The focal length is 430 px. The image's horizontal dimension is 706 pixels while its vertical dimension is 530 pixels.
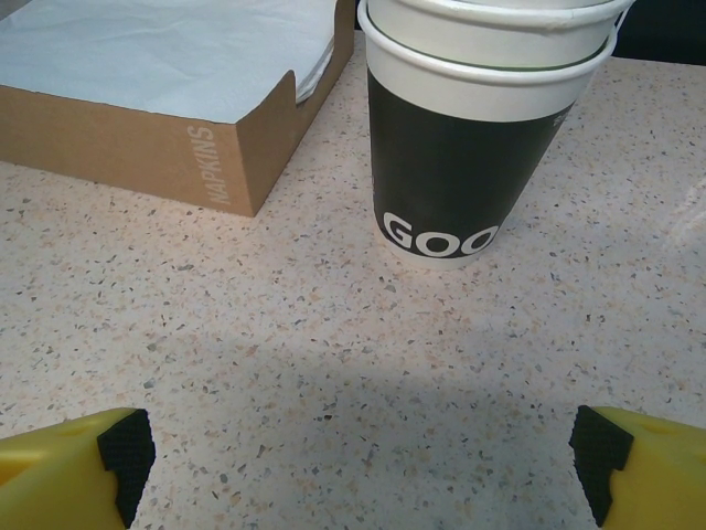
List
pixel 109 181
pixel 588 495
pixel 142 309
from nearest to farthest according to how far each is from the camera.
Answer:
pixel 588 495
pixel 142 309
pixel 109 181

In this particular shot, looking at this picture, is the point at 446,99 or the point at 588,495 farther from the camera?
the point at 446,99

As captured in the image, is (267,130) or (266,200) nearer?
(267,130)

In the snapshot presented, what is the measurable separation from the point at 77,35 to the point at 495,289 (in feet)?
0.966

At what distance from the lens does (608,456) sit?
82 mm

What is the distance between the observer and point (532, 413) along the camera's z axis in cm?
17.4

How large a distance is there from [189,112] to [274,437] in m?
0.161

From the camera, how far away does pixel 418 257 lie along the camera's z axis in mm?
212

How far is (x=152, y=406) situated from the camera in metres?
0.170

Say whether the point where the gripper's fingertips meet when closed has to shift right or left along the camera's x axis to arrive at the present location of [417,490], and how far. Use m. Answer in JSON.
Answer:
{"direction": "right", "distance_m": 0.021}

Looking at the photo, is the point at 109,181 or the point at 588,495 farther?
the point at 109,181

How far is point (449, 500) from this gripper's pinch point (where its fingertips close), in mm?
83

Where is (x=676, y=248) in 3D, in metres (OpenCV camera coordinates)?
(0.176, -0.011, 0.233)

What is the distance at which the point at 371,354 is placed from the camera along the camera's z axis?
0.188 metres

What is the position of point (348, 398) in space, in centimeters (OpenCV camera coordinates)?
(-0.3, 5.2, 17.5)

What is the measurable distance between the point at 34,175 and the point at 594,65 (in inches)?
11.33

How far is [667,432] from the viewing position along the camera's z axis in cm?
7.6

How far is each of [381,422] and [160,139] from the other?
0.544 ft

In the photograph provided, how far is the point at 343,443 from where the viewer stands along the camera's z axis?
0.164 meters

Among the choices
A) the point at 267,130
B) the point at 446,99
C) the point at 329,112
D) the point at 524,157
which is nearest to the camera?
the point at 446,99

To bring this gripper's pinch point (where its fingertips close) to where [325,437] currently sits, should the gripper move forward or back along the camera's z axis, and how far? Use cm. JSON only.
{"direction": "forward", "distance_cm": 7.2}

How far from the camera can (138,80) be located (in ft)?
0.755

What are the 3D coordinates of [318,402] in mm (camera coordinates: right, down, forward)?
(-15, 54, 174)

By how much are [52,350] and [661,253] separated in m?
0.302

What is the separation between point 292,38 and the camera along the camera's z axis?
0.274 metres

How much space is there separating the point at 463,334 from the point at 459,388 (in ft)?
0.087

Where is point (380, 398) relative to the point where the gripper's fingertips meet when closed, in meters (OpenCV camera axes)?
(0.009, 0.018, 0.083)
